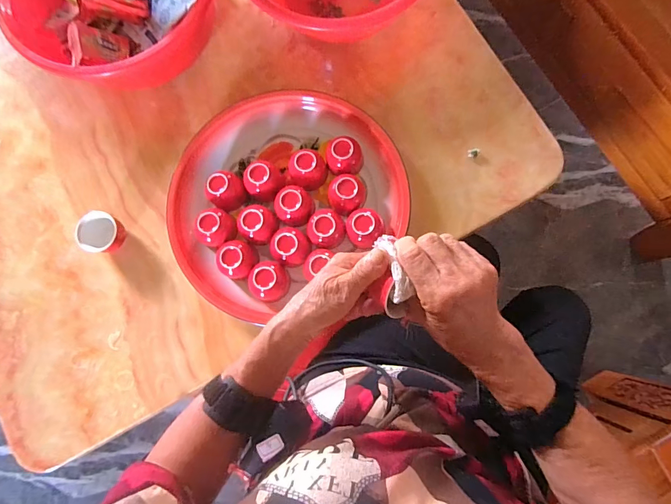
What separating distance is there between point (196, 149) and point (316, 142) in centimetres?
17.7

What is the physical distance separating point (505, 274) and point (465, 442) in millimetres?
815

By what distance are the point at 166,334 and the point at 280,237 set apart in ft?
0.72

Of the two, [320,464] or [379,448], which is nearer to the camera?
[320,464]

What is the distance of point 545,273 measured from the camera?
1.10 meters

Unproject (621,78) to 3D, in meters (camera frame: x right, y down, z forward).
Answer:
(0.671, -0.408, 0.863)

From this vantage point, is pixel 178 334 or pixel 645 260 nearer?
pixel 178 334

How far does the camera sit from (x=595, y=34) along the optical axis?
881mm

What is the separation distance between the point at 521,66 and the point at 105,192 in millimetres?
1232

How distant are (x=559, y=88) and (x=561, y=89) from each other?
16mm

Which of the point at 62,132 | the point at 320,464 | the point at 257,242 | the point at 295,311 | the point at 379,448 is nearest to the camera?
the point at 320,464

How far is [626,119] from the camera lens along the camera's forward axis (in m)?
0.90

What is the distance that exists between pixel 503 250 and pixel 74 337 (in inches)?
39.91

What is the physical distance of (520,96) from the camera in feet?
1.90

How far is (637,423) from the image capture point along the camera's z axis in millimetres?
742

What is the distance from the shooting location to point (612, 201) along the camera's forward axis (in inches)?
42.69

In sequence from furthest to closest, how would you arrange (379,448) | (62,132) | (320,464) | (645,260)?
1. (645,260)
2. (62,132)
3. (379,448)
4. (320,464)

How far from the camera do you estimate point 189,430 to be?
342mm

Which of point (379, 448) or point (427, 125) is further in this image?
point (427, 125)

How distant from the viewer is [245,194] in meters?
0.57

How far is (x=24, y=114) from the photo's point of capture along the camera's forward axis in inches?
25.51

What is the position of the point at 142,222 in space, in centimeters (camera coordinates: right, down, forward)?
(-28.6, -4.3, 59.2)

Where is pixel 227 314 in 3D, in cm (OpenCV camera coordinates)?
(-15.2, 8.9, 55.8)
